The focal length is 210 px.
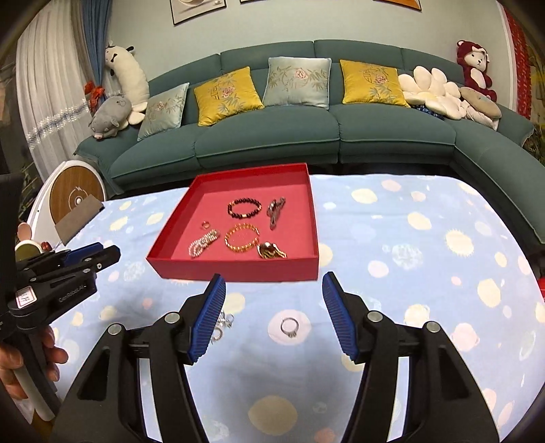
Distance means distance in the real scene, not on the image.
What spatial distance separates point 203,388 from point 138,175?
1.230m

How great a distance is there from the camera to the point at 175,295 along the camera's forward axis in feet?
0.865

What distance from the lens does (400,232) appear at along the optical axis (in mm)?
290

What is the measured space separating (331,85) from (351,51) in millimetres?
394

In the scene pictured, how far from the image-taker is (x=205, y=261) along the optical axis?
0.246 m

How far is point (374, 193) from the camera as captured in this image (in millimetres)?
376

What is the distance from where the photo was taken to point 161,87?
4.372 ft

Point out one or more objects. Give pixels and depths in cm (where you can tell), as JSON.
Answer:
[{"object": "ring", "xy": [290, 327]}, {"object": "tablecloth", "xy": [409, 273], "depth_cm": 23.4}, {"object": "red tray", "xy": [238, 271], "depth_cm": 25.2}]

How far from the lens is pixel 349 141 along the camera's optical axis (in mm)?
848

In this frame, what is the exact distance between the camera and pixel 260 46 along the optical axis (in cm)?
114.5

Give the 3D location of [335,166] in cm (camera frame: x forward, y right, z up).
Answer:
(104.2, 32.6, 28.4)

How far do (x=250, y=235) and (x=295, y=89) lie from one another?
3.615 feet

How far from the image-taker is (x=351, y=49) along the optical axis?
1.047 meters

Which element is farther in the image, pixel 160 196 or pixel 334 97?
pixel 334 97

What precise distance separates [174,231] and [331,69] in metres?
1.392

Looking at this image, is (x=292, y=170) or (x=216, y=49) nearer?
(x=292, y=170)

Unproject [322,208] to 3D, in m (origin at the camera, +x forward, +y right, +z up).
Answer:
(0.365, 0.089, 0.023)

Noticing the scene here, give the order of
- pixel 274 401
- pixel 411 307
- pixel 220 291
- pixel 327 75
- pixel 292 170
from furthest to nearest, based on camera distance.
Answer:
pixel 327 75, pixel 292 170, pixel 411 307, pixel 274 401, pixel 220 291
